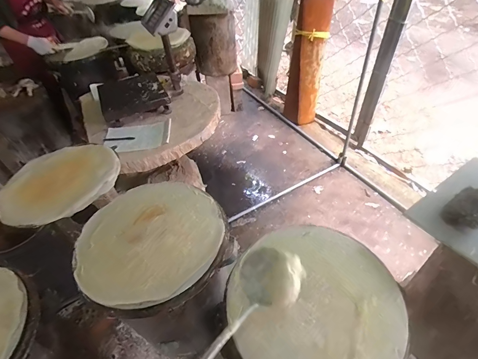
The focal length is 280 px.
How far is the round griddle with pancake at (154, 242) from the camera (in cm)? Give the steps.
Opposite edges: (74, 246), (236, 246)
Real size ≈ 45.0 cm
Apparent size = 236 - 74 = 162 px
Depth = focal length · real size / apparent size = 280 · 45.0 / 162 = 77.8 cm
